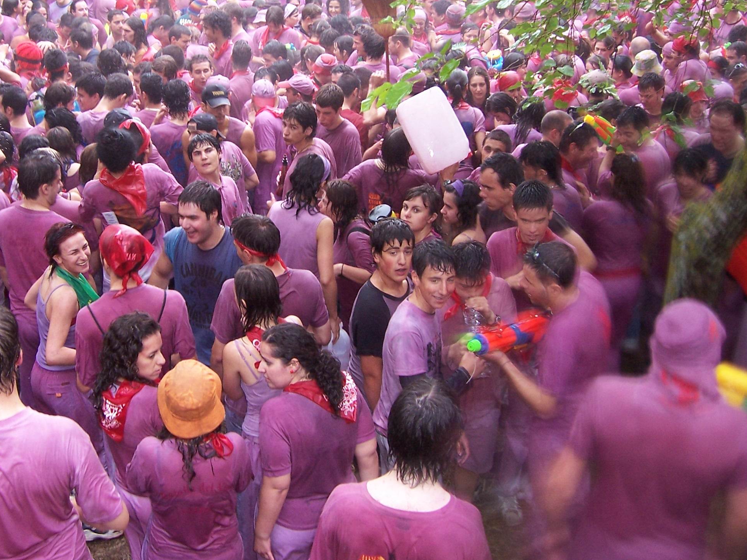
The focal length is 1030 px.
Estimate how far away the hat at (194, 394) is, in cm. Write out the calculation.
Endpoints: (190, 359), (190, 438)
Actual span ~ 27.4 cm
Apparent span = 438 - 359 = 79 px
Depth = focal length * actual span / apparent span = 1030 * 27.4 / 79 = 357.2 cm
